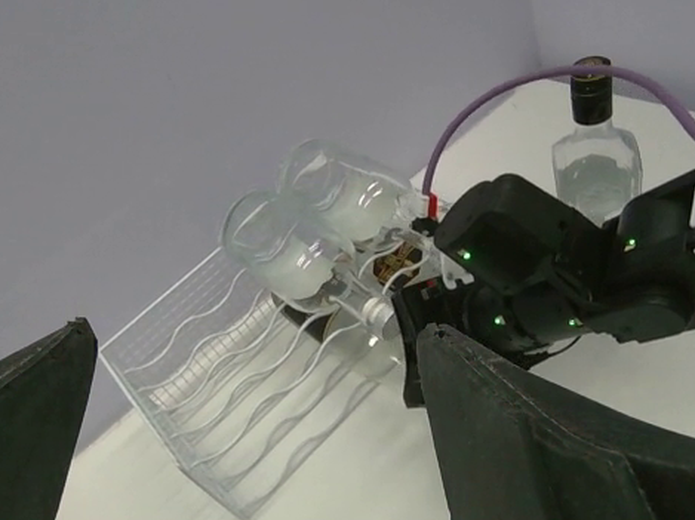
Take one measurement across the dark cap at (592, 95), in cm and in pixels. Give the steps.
Real span ≈ 5.2 cm
Edges: (592, 57), (592, 123)
Span in pixels = 123 − 57 = 66 px
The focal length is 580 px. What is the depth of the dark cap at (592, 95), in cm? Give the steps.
Depth = focal length × real span ÷ span in pixels = 580 × 5.2 ÷ 66 = 45.7 cm
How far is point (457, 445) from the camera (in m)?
0.119
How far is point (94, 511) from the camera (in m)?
0.686
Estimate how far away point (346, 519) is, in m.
0.565
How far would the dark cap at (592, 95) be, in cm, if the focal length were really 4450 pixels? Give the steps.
Depth = focal length × real span ÷ span in pixels = 4450 × 5.2 ÷ 66 = 350.6 cm
